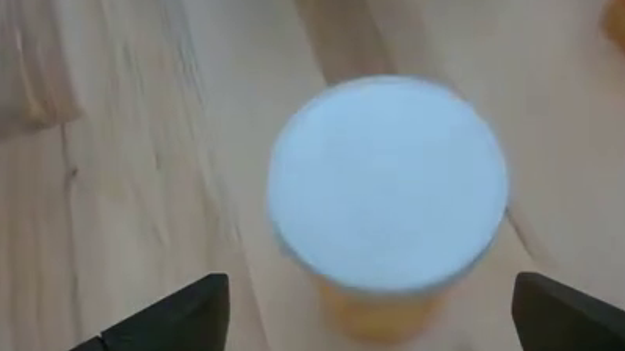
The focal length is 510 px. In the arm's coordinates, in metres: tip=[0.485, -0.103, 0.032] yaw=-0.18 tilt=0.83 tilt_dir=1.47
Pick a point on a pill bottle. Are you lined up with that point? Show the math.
Pill bottle: pixel (386, 202)
Spot straight below the gripper: (374, 292)
Offset right in the picture ≈ 0.003 m
Offset up in the picture ≈ 0.010 m
Picture right, in the arm's axes = (cos(yaw), sin(yaw)) = (cos(-0.18), sin(-0.18)) = (0.984, -0.179)
Picture up, in the arm's axes = (-sin(yaw), cos(yaw)) = (0.179, 0.984)
Move = offset right · picture right + offset up · picture up = 0.003 · (0.984, -0.179) + 0.010 · (0.179, 0.984) = (0.005, 0.009) m
Goal = tip + move = (0.485, -0.103) + (0.005, 0.009) = (0.490, -0.094) m
Distance to move = √(0.005² + 0.009²) = 0.010 m
Lined up (within 0.02 m)? 0.010 < 0.02, so yes
